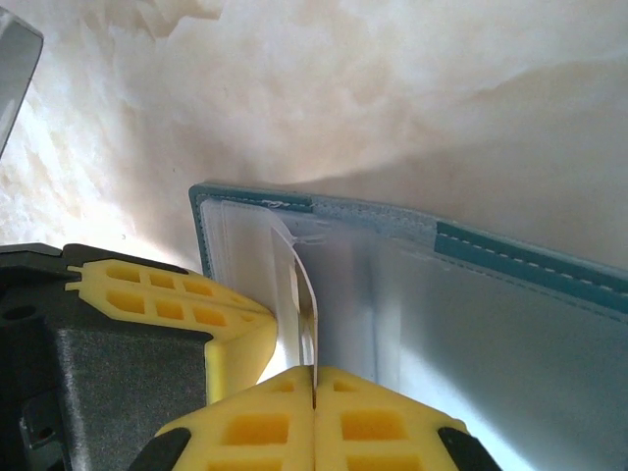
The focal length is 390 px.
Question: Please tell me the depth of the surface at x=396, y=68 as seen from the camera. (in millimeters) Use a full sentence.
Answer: In this image, the depth of the surface at x=396, y=68 is roughly 90 mm.

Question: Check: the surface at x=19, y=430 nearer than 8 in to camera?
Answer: yep

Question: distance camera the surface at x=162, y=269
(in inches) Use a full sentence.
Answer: The surface at x=162, y=269 has a depth from the camera of 5.3 in.

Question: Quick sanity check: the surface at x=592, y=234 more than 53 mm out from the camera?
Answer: yep

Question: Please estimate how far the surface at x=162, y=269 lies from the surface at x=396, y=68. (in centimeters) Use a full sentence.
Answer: Measured in 3D, the distance from the surface at x=162, y=269 to the surface at x=396, y=68 is 9.9 cm.

